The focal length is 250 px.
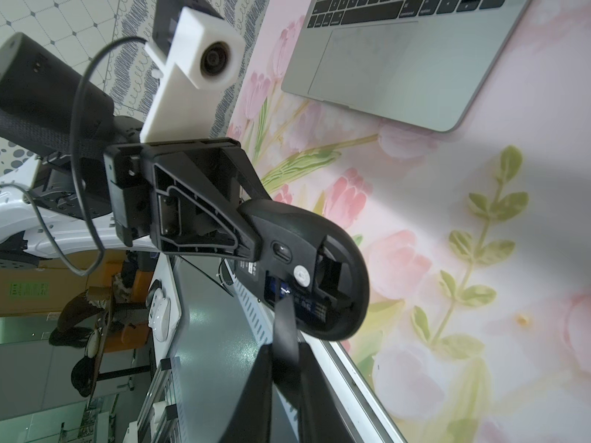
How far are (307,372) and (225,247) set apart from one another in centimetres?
8.9

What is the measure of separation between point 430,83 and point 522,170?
0.106 m

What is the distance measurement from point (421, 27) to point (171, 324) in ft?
2.543

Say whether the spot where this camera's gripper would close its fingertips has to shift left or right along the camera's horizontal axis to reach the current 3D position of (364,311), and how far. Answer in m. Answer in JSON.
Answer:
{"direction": "right", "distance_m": 0.035}

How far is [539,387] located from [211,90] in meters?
0.273

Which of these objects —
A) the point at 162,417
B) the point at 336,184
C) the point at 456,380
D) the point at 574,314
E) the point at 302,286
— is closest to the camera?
the point at 302,286

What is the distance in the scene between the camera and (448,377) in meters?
0.207

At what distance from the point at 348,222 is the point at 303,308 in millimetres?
185

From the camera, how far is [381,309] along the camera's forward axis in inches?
10.06

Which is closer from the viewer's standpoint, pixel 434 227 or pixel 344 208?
pixel 434 227

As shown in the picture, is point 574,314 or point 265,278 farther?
point 574,314

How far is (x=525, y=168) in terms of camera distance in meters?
0.186

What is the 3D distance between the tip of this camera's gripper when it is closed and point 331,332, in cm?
3.2

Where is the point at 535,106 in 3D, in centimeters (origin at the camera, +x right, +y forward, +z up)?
(17.2, 18.6, 7.8)

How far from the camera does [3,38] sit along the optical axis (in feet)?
1.304

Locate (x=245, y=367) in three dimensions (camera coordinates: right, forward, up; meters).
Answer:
(-0.086, 0.418, -0.229)

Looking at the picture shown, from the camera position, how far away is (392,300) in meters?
0.248

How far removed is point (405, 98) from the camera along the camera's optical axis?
0.254 m

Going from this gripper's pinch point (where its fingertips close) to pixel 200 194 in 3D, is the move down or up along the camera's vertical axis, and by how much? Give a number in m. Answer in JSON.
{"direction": "up", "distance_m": 0.063}

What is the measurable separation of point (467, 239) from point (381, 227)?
7.6cm

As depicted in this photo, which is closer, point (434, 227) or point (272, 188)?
point (434, 227)

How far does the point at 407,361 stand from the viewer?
9.11 inches

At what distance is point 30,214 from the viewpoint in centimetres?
25.7

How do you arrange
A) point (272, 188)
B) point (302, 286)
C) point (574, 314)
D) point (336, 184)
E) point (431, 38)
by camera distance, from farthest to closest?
1. point (272, 188)
2. point (336, 184)
3. point (431, 38)
4. point (574, 314)
5. point (302, 286)

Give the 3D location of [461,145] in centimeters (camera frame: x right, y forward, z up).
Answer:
(14.1, 21.9, 6.1)

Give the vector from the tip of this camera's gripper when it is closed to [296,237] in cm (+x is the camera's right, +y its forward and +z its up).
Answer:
(0.5, 2.5, 4.2)

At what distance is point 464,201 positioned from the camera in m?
0.212
